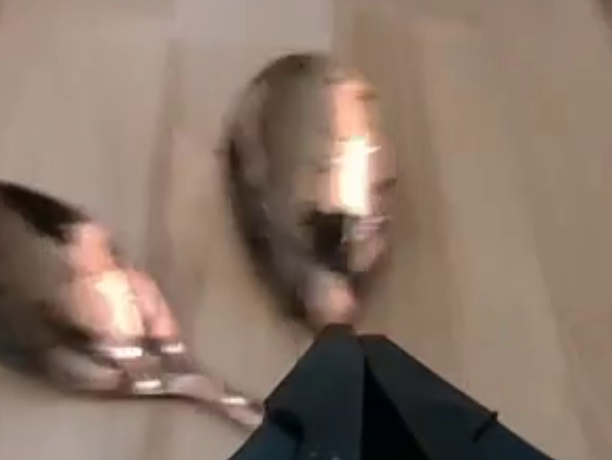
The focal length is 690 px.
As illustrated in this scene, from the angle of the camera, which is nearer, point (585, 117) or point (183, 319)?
point (183, 319)

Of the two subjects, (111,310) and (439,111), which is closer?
(111,310)

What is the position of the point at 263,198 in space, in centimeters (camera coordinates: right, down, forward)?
(-0.9, -0.7, 14.5)

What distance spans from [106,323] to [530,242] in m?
0.102

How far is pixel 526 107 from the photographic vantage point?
0.651 ft

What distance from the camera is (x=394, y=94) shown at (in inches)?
7.59

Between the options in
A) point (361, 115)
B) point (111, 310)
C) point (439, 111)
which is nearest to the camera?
point (111, 310)

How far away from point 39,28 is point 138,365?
0.352ft

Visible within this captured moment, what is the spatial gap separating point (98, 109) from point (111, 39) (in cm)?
2.7

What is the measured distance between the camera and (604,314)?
0.159 m

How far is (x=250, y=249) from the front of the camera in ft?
0.506

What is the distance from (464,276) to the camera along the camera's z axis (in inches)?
6.28

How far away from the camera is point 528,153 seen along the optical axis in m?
0.187

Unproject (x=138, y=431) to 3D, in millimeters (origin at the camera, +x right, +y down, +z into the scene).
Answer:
(-31, 38, 127)

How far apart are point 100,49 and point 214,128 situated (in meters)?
0.041

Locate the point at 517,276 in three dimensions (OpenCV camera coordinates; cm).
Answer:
(5.0, 1.1, 16.2)

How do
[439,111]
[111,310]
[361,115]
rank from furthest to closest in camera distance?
1. [439,111]
2. [361,115]
3. [111,310]

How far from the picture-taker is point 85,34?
0.617 ft

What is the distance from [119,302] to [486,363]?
7.7cm

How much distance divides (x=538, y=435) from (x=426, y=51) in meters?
0.117

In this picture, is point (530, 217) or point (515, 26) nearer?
point (530, 217)

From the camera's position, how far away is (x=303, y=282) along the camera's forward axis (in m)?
0.141

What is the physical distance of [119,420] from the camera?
0.127 meters
